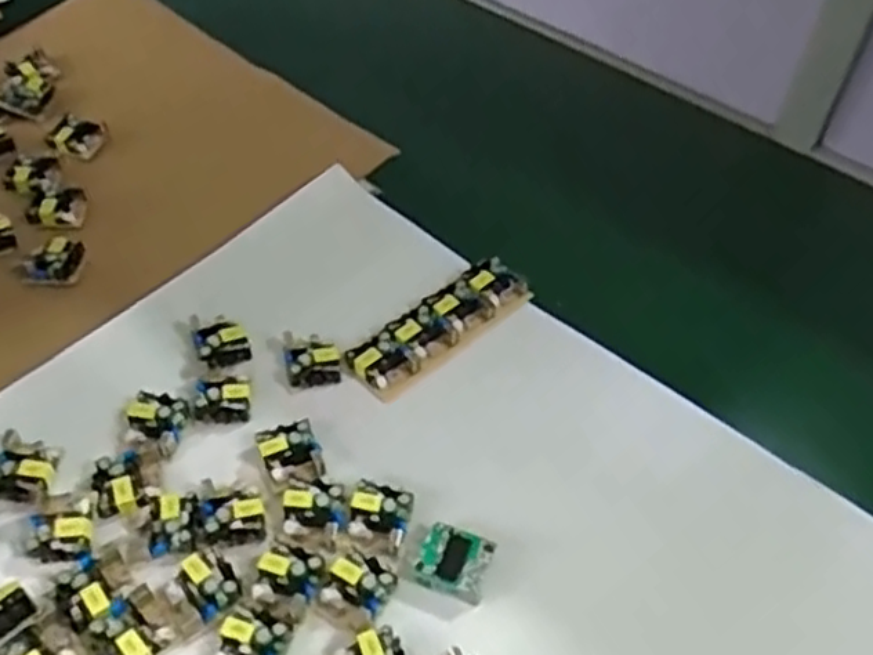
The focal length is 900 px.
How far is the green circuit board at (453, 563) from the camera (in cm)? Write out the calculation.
Endpoints: (418, 547), (485, 572)
Actual size ≈ 3.9 cm
Apparent size = √((485 − 418)² + (572 − 547)²) = 72 px
Distance = focal length × actual size / apparent size = 900 × 3.9 / 72 = 48.8 cm
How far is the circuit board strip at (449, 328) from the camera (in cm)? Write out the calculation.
Endpoints: (360, 382), (519, 274)
Actual size ≈ 12.9 cm
Apparent size = √((519 − 360)² + (382 − 274)²) = 192 px
Distance = focal length × actual size / apparent size = 900 × 12.9 / 192 = 60.5 cm
